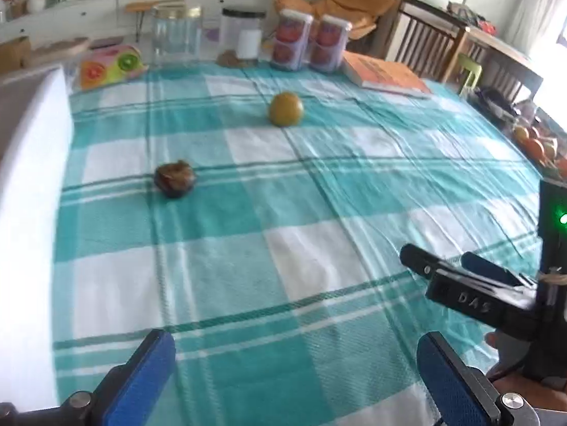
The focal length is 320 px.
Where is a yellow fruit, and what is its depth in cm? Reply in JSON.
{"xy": [285, 107], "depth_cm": 39.1}
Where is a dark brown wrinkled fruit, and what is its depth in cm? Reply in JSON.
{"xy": [174, 179], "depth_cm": 28.1}
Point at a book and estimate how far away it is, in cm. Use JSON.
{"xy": [370, 73], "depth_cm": 58.4}
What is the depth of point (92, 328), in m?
0.198
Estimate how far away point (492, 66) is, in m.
2.460
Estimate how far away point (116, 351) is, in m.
0.193
